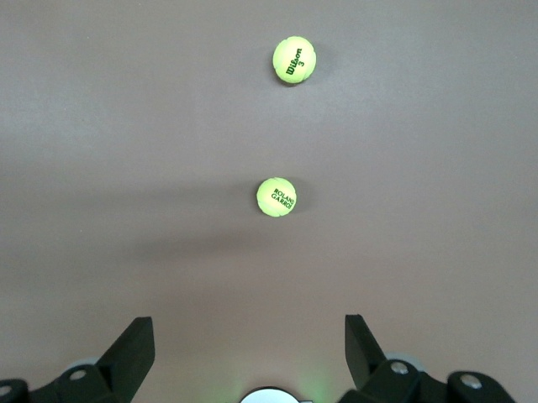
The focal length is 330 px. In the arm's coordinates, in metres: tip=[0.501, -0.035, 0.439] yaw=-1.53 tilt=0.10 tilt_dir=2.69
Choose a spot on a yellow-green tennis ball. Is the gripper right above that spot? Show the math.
Yellow-green tennis ball: at (277, 196)
Where the gripper would land: (273, 191)
Gap right in the picture ≈ 0.008 m
Gap up in the picture ≈ -0.009 m
Picture right, in the arm's axes = (cos(yaw), sin(yaw)) = (cos(-1.53), sin(-1.53)) = (0.041, -0.999)
Picture up, in the arm's axes = (-sin(yaw), cos(yaw)) = (0.999, 0.041)
Move = gap right * picture right + gap up * picture up = 0.008 * (0.041, -0.999) + (-0.009) * (0.999, 0.041) = (-0.009, -0.008) m
Target = tip + move = (0.501, -0.035) + (-0.009, -0.008) = (0.492, -0.043) m
Length of the move = sqrt((-0.009)^2 + (-0.008)^2) = 0.012 m
Lined up (within 0.02 m)? 0.012 < 0.02, so yes
